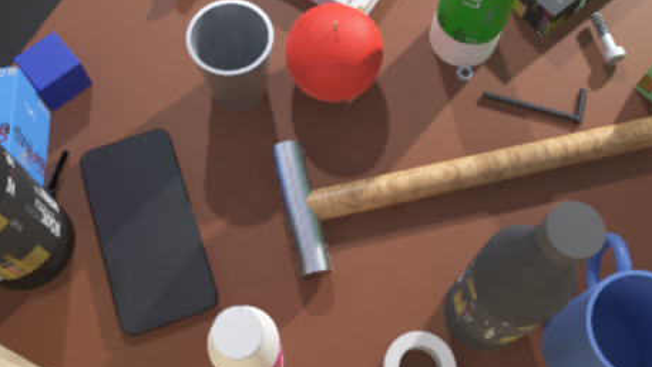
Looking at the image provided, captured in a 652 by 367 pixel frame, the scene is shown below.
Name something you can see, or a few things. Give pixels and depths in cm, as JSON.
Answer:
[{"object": "box", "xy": [14, 117], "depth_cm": 57.1}]

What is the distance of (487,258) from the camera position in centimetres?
47.1

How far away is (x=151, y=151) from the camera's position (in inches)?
25.11

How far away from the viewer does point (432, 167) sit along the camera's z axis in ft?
2.042

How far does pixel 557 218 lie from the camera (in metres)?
0.392

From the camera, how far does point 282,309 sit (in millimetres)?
605

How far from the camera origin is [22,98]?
587 millimetres

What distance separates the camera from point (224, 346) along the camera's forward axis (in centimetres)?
45.6
